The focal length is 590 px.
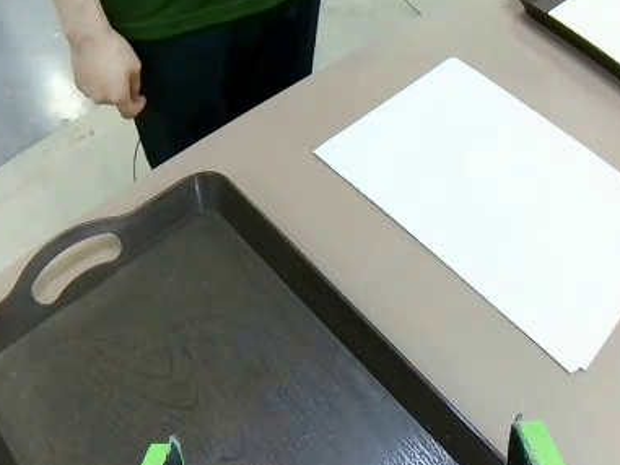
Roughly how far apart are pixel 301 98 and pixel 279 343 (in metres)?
0.259

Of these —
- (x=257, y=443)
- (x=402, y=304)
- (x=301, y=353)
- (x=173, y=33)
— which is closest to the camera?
(x=257, y=443)

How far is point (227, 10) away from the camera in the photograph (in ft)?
2.246

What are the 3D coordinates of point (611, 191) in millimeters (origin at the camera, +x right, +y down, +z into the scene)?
(296, -44, 528)

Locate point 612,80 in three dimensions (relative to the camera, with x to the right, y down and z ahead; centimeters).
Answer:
(35.5, -18.3, 61.5)

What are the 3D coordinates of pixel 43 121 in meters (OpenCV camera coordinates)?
(-0.853, -0.364, 1.734)

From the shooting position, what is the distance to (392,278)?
1.540 feet

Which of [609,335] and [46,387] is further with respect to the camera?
[609,335]

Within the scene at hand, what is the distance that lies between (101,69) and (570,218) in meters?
0.528

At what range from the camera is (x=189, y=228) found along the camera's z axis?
0.482m

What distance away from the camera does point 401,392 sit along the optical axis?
0.407 meters

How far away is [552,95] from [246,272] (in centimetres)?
38.7

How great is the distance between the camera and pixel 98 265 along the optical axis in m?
0.458

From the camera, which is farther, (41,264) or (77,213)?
(77,213)

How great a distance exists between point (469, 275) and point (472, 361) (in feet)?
0.248

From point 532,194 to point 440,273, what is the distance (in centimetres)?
13.2

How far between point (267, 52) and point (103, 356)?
562mm

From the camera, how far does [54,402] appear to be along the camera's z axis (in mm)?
398

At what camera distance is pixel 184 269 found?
18.16 inches

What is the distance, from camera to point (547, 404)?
0.414 metres

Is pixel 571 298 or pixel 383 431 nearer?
pixel 383 431

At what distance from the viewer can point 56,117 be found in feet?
5.711

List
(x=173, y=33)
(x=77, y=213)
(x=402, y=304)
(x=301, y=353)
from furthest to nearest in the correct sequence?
(x=77, y=213) > (x=173, y=33) > (x=402, y=304) > (x=301, y=353)
